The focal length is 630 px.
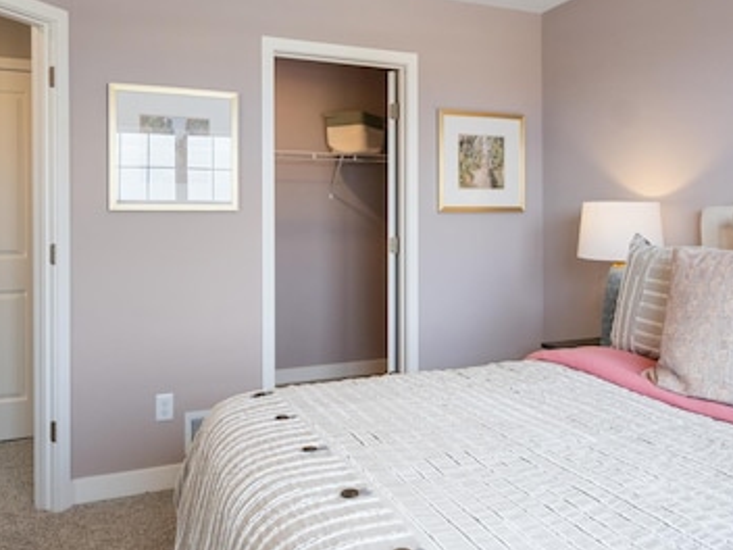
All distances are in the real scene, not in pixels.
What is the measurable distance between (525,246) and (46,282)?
2.54 m

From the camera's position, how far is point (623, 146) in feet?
10.2

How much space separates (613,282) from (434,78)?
158cm

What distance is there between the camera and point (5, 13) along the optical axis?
264 centimetres

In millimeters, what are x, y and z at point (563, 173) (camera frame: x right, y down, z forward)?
(1151, -594, 3577)

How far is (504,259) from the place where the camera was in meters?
3.75

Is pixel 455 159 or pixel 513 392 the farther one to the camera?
pixel 455 159

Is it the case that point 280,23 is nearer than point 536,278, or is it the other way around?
point 280,23

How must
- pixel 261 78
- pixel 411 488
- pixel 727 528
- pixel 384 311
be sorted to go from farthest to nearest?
pixel 384 311 → pixel 261 78 → pixel 411 488 → pixel 727 528

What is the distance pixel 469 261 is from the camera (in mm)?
3677

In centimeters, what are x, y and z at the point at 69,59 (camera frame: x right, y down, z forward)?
(-132, -97, 287)

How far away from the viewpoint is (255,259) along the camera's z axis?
10.7 feet

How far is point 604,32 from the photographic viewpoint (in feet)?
10.5

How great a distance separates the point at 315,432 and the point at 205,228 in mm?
1852

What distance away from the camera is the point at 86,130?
9.60 feet

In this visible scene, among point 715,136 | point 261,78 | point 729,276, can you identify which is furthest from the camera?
point 261,78

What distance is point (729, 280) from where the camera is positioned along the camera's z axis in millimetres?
1623

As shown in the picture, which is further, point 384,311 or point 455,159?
point 384,311

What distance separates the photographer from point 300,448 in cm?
144

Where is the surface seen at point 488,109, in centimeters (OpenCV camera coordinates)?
(73, -99, 364)

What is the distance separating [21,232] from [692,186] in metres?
3.61

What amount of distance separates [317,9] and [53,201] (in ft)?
5.21

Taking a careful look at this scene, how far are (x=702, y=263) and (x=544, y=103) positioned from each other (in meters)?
2.23
